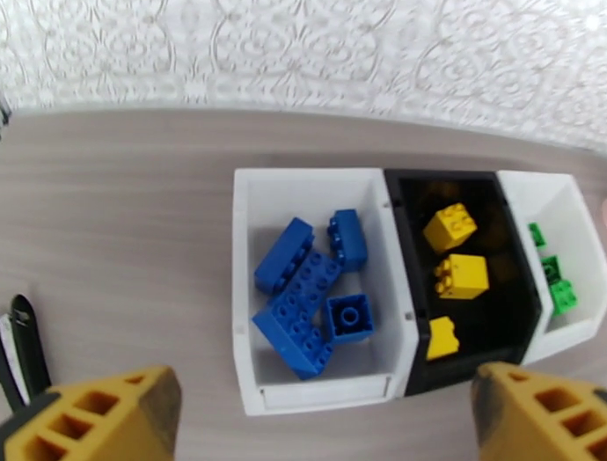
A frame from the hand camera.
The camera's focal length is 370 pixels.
What depth does the camera see the black bin @ 442,176 at (cm)? Digits only.
30.2
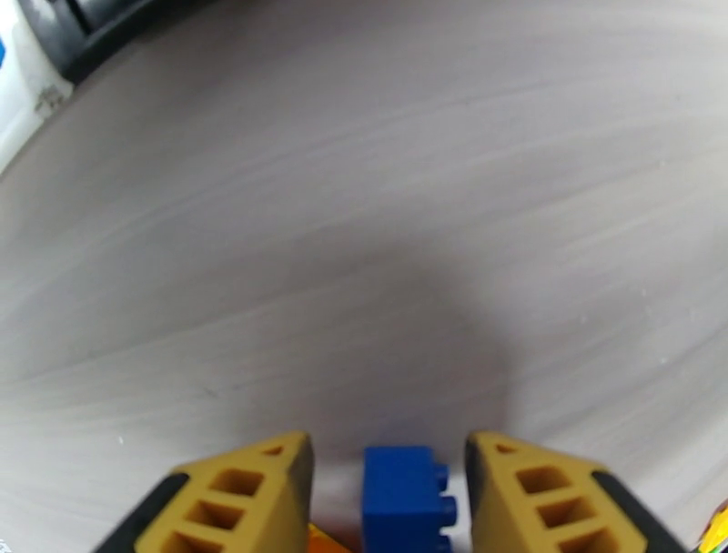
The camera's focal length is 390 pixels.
What depth does the camera see point 610,245 at (cm)? Digits only.
9.8
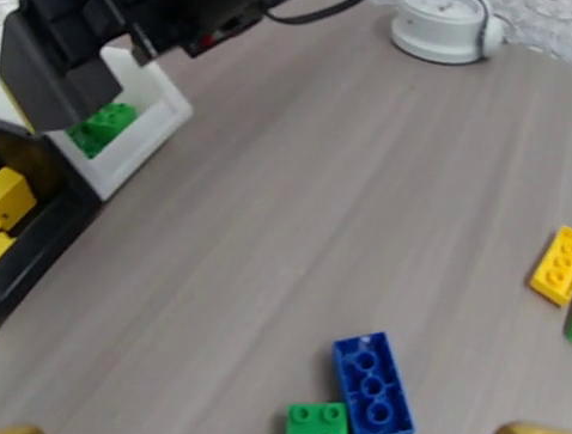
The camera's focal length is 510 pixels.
What depth does the camera see the white clock @ 438,23 at (cm)? Digits only.
49.9
